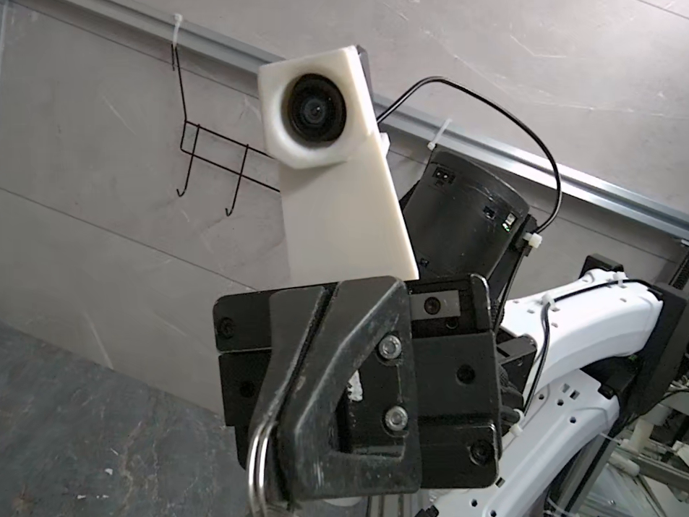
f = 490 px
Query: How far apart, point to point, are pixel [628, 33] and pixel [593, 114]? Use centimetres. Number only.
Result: 9.3
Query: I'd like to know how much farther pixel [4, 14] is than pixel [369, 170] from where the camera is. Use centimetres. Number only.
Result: 55.1
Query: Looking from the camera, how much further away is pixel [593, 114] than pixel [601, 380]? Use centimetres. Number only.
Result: 21.1
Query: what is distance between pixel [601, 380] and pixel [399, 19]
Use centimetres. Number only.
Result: 48.0
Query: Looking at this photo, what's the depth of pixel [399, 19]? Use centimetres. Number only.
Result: 66.2
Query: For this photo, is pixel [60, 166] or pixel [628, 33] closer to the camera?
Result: pixel [628, 33]
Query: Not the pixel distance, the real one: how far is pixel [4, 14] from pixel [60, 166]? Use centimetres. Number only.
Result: 20.3
